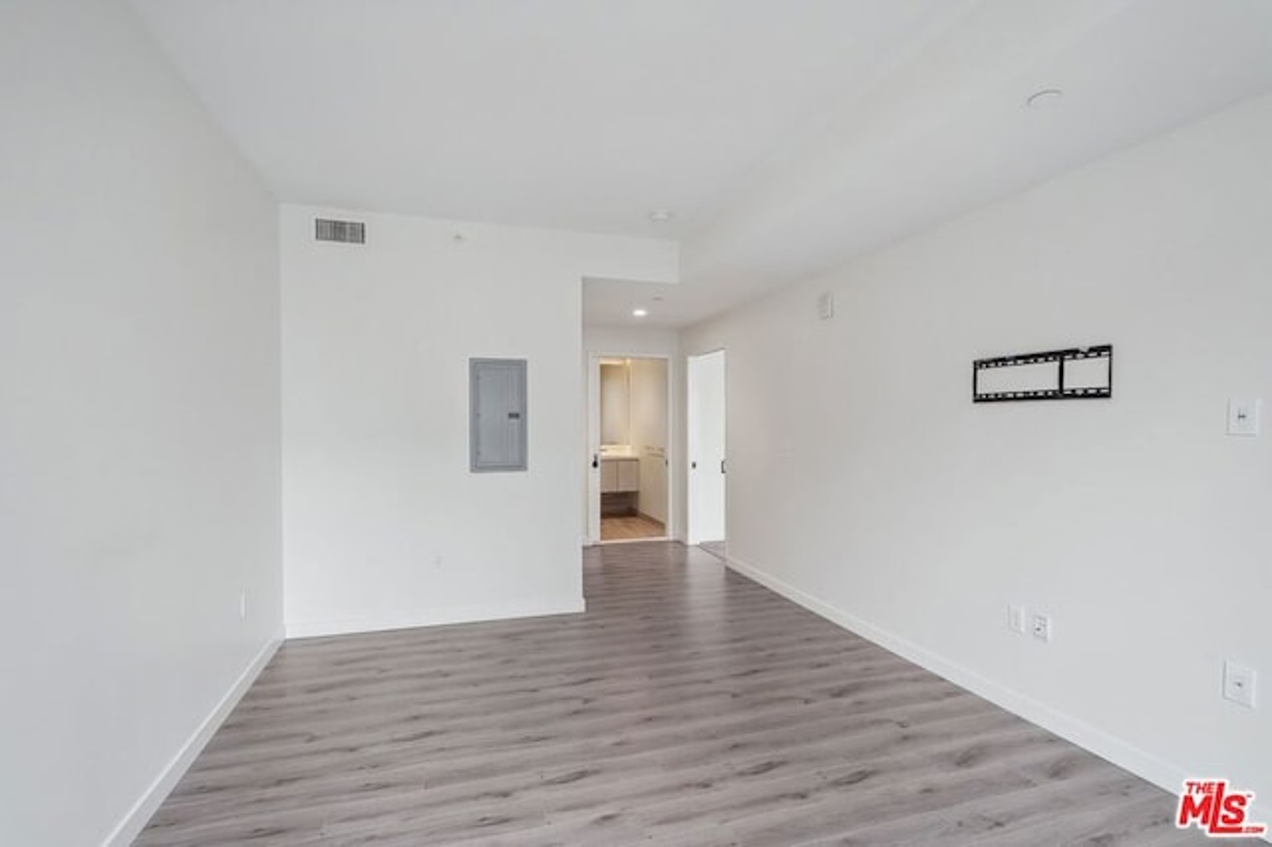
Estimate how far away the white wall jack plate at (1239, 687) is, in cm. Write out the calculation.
Endpoints: (1239, 663), (1239, 704)
Actual span ~ 14.2 cm
Apparent span = 704 - 663 = 41 px
Focal length ~ 610 px
Distance from the camera = focal length * actual span / apparent span = 610 * 14.2 / 41 = 211.3 cm
